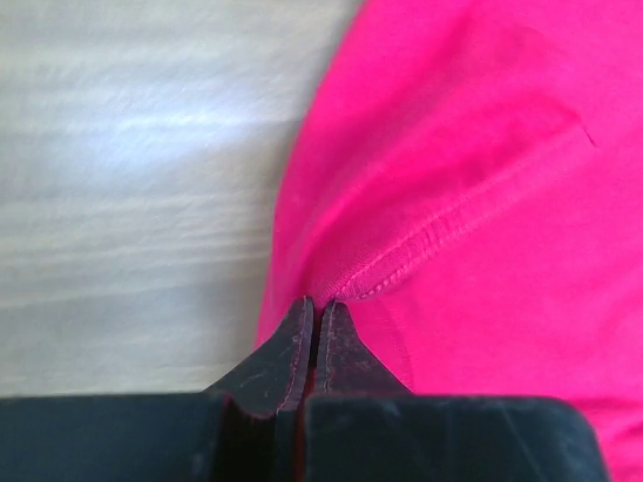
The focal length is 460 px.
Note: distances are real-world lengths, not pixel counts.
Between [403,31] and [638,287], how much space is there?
0.171 metres

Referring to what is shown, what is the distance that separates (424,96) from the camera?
190 mm

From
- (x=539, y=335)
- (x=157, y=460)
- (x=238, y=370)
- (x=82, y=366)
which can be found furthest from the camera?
(x=539, y=335)

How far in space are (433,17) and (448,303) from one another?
0.123 meters

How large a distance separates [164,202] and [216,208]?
2.1 centimetres

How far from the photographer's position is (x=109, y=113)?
18.2 cm

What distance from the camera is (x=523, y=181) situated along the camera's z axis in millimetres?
199

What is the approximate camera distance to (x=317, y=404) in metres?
0.034

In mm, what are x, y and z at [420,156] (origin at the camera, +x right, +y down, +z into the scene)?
(41, -35, 189)

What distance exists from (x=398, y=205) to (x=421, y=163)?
2.2 cm

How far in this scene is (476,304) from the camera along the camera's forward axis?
213 millimetres

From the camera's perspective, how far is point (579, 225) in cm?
21.4

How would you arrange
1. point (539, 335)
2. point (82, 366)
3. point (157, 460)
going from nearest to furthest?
point (157, 460) → point (82, 366) → point (539, 335)

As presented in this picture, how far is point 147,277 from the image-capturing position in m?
0.195

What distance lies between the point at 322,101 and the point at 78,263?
0.392ft

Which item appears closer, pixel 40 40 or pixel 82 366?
pixel 40 40

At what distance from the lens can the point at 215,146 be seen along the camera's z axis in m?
0.189

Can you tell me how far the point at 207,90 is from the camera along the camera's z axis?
7.28 inches

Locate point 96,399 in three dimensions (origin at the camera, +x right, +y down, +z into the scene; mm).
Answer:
(-17, 12, 35)

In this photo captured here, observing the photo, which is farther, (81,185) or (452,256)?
(452,256)

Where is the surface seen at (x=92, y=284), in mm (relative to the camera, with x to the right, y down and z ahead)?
(-95, 18, 192)

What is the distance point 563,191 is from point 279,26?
0.145 metres

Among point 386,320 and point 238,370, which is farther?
point 386,320
